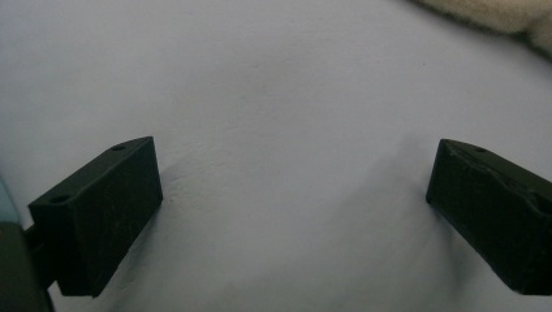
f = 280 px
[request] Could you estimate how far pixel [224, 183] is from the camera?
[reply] About 10.1 cm.
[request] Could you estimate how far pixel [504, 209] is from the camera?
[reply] About 6.3 cm.
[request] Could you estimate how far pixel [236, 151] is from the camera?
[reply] About 10.6 cm.
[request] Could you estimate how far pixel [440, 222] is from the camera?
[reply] About 9.7 cm.
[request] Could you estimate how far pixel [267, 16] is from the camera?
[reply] About 13.4 cm.
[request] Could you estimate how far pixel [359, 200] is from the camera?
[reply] About 10.0 cm.
